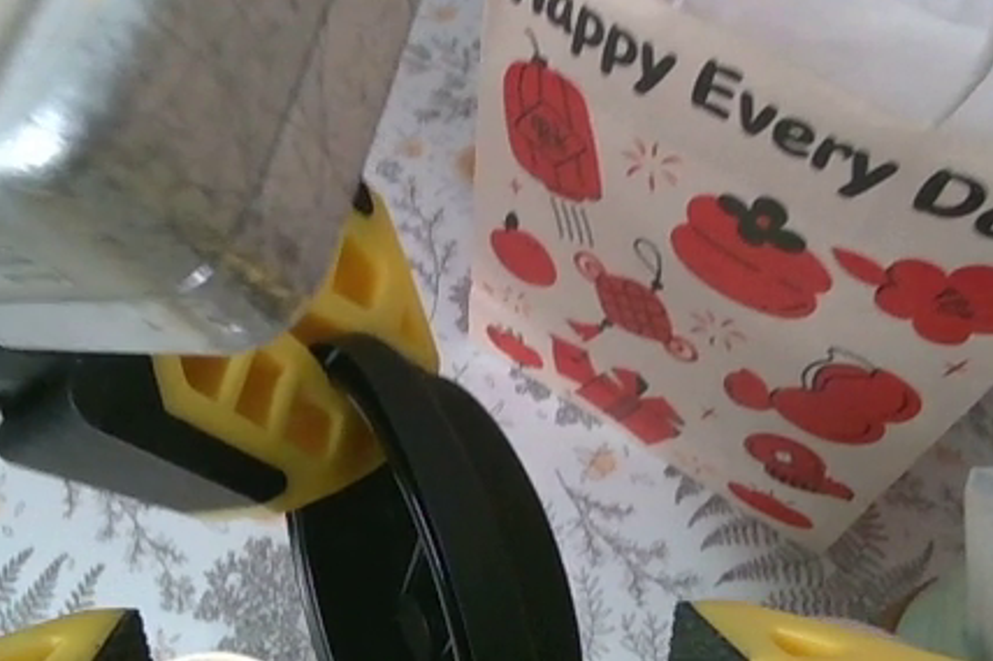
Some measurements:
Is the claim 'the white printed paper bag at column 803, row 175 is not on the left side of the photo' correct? yes
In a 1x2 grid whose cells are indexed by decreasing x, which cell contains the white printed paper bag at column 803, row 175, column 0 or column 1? column 0
